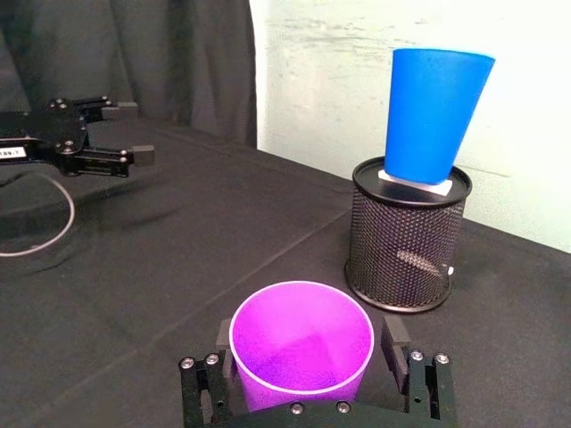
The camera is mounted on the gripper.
> Report the depth value at the blue cup at pixel <437, 85>.
(A) 0.209 metres
(B) 0.114 metres
(C) 0.062 metres
A
> Ignore everything else; how wide is the blue cup at pixel <437, 85>?
(A) 0.050 metres
(B) 0.027 metres
A
> Compute the depth of the purple cup at pixel <302, 338> in camera coordinates.
(A) 0.357 metres
(B) 0.172 metres
B
> What is the true 3D distance from the purple cup at pixel <302, 338> to the blue cup at pixel <437, 85>?
(A) 0.165 metres
(B) 0.314 metres
A
> How long is it, the blue cup at pixel <437, 85>?
(A) 0.056 metres
(B) 0.083 metres
(C) 0.122 metres
B
